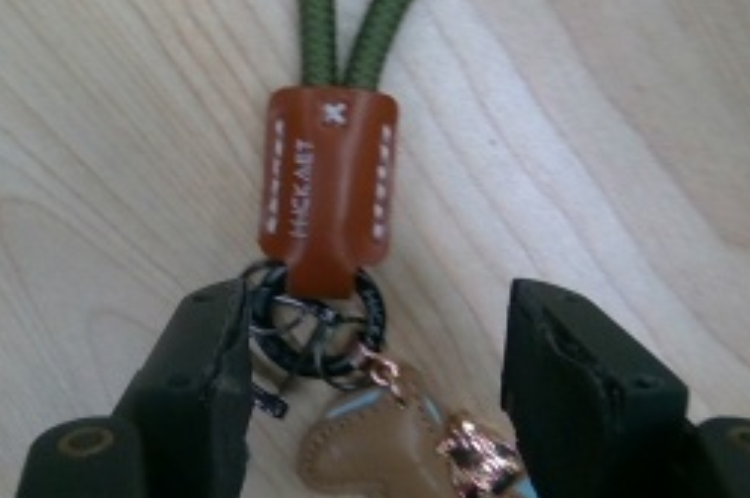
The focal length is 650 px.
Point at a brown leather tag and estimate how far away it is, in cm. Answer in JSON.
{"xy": [330, 123], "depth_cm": 11.8}
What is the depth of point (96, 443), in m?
0.068
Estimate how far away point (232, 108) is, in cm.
12.8
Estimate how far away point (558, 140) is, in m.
0.130
